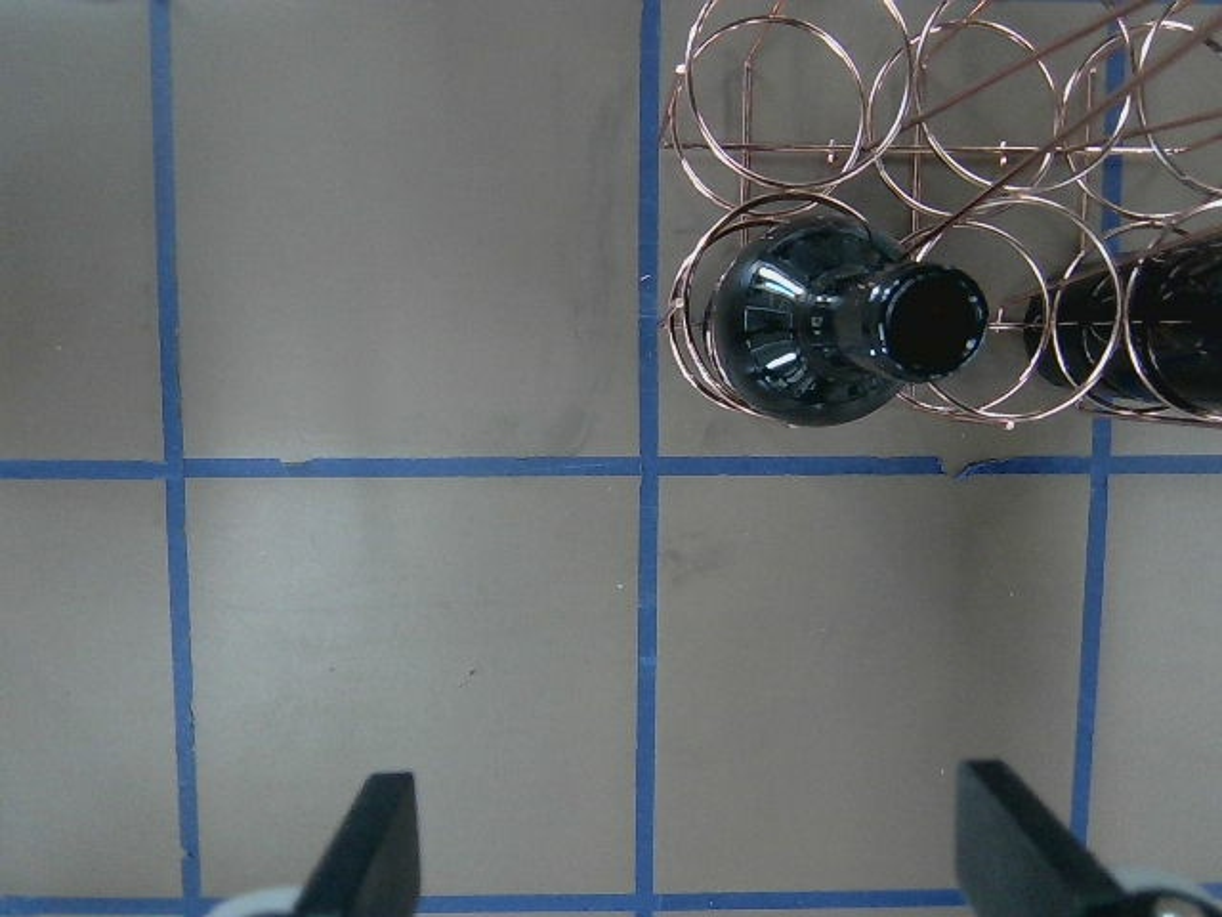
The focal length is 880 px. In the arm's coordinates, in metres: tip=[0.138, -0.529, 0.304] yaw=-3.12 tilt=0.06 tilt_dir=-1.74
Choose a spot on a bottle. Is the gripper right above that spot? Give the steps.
Bottle: at (825, 319)
Where the gripper would land: (634, 549)
Offset right in the image: about 0.052 m
Offset up in the image: about 0.095 m
Image right, in the arm's axes = (cos(yaw), sin(yaw)) = (cos(-3.12), sin(-3.12)) = (-1.000, -0.022)
Image up, in the arm's axes = (-sin(yaw), cos(yaw)) = (0.022, -1.000)
Move = offset right * image right + offset up * image up = 0.052 * (-1.000, -0.022) + 0.095 * (0.022, -1.000) = (-0.050, -0.096) m
Target = tip + move = (0.138, -0.529) + (-0.050, -0.096) = (0.088, -0.625) m
Length of the move = sqrt((-0.050)^2 + (-0.096)^2) = 0.108 m
Lined up (within 0.02 m)? 0.108 >= 0.02, so no
